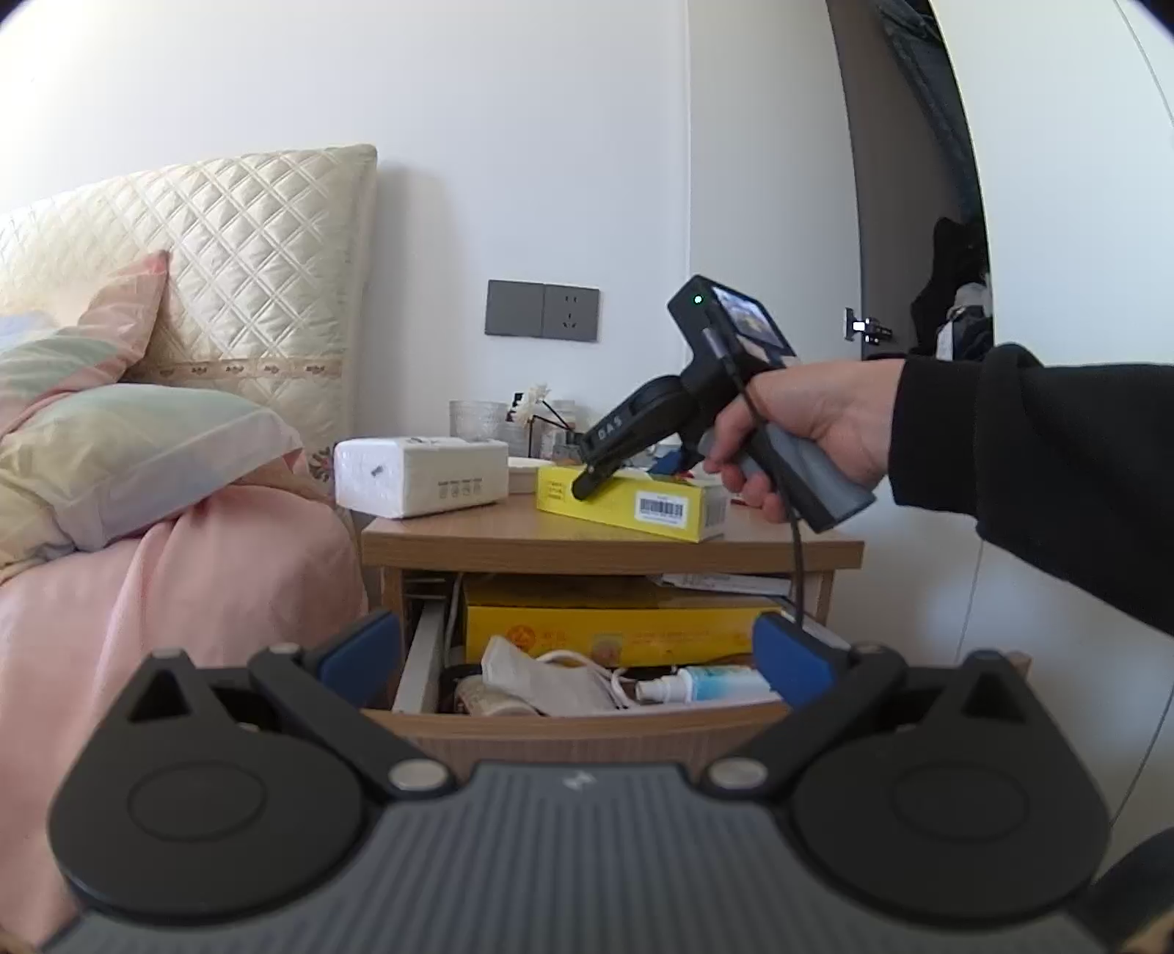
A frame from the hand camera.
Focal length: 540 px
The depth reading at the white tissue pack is 40 cm.
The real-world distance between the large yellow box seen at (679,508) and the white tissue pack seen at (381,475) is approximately 23 cm.
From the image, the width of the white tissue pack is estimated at 6 cm.
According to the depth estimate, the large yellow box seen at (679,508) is 39 cm from the camera.
